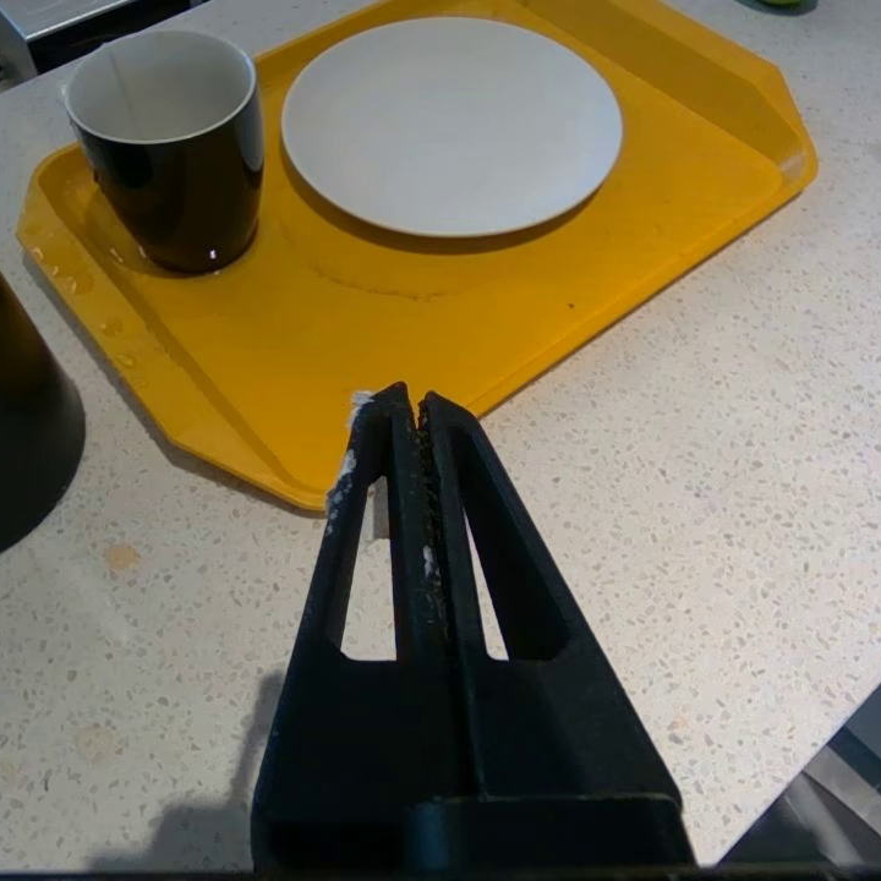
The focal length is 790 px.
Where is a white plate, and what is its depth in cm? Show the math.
Position in the image: (452, 120)
Edges: (282, 127), (620, 127)
Apparent size = 620 - 282 = 338 px
Real size: about 20.5 cm
Distance from the camera = focal length * real size / apparent size = 790 * 20.5 / 338 = 47.9 cm
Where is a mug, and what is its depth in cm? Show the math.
Position in the image: (163, 87)
Edges: (90, 162), (262, 141)
Apparent size = sqrt((262 - 90)^2 + (162 - 141)^2) = 173 px
Real size: about 8.3 cm
Distance from the camera = focal length * real size / apparent size = 790 * 8.3 / 173 = 37.9 cm
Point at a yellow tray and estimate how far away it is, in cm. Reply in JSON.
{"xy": [354, 307], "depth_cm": 42.8}
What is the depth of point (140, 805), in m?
0.304
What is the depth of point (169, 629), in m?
0.341
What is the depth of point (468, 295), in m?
0.430
